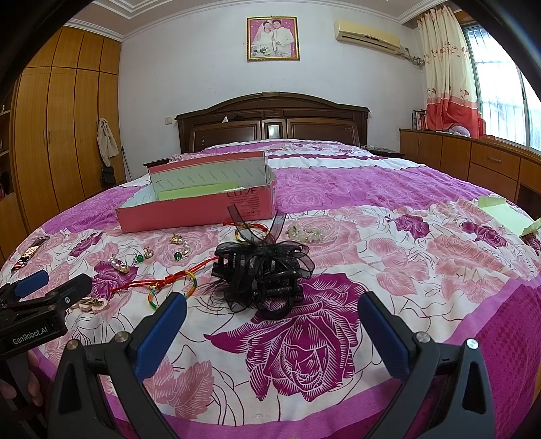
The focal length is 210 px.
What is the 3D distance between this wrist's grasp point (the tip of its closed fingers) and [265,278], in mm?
19

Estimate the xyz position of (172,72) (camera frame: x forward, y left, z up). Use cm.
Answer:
(159.6, 110.6, 182.0)

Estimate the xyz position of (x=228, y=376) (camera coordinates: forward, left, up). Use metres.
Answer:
(0.105, 0.027, -0.088)

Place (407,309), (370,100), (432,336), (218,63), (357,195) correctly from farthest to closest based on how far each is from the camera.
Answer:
(370,100) → (218,63) → (357,195) → (407,309) → (432,336)

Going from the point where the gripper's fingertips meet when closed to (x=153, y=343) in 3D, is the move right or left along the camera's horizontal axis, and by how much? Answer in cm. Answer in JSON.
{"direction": "left", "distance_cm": 4.9}

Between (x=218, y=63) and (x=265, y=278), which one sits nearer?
(x=265, y=278)

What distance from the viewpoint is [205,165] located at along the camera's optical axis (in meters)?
0.41

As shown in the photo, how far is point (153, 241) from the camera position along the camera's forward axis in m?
0.27

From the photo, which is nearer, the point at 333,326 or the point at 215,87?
the point at 333,326

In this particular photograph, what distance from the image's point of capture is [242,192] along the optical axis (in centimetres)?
28.5

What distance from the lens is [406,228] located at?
25.5cm

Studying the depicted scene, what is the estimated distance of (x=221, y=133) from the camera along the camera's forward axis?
187.6cm

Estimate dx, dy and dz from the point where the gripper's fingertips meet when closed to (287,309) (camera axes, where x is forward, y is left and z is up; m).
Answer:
(0.020, -0.011, -0.020)

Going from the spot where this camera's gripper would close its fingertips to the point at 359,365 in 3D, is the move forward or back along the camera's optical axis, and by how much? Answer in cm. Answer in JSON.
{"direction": "back", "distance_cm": 2.5}

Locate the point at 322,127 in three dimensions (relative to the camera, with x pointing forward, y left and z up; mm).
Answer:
(1845, -518, 1080)

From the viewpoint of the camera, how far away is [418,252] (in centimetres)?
19.9

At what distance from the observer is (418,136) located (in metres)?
1.58

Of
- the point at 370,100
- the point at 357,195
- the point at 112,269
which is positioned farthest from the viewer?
the point at 370,100

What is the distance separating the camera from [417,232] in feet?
0.81

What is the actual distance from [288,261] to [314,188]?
28.7 cm

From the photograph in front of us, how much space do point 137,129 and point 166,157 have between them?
571mm

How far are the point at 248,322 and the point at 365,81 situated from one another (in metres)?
2.57

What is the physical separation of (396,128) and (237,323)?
8.738 feet

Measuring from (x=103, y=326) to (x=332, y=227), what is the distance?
0.28 meters

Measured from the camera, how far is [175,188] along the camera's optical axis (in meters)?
0.43

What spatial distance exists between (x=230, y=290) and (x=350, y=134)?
7.178 feet

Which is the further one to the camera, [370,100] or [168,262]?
[370,100]
